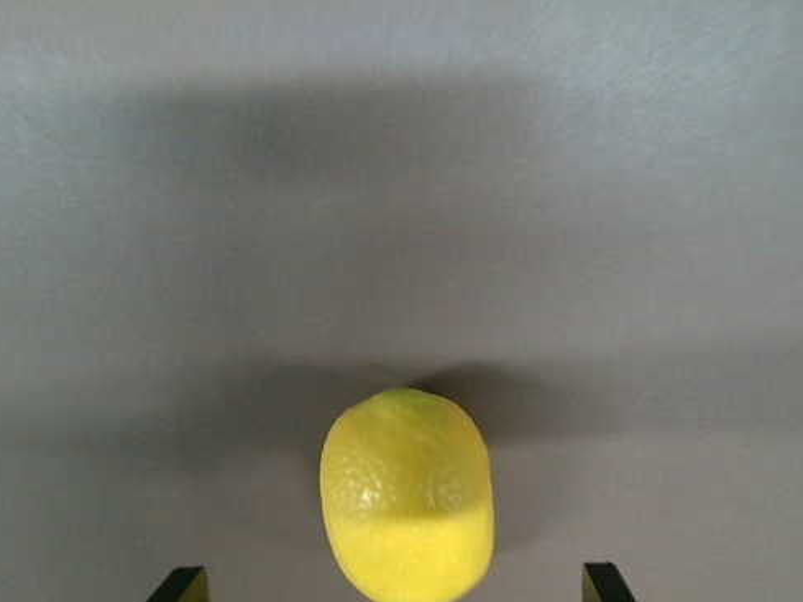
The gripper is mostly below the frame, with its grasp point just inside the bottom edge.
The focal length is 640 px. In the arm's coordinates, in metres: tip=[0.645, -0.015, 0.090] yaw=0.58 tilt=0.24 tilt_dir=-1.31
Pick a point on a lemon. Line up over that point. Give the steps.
Lemon: at (406, 497)
Spot straight below the gripper: (415, 475)
Gap right in the picture ≈ -0.003 m
Gap up in the picture ≈ -0.006 m
Picture right, in the arm's axes = (cos(yaw), sin(yaw)) = (cos(0.58), sin(0.58)) = (0.836, 0.548)
Picture up, in the arm's axes = (-sin(yaw), cos(yaw)) = (-0.548, 0.836)
Move = gap right × picture right + gap up × picture up = -0.003 × (0.836, 0.548) + (-0.006) × (-0.548, 0.836) = (0.001, -0.007) m
New position = tip + move = (0.645, -0.015) + (0.001, -0.007) = (0.646, -0.022) m
Length of the move = √(0.001² + (-0.007)²) = 0.007 m
Already lined up (within 0.02 m)? 0.007 < 0.02, so yes
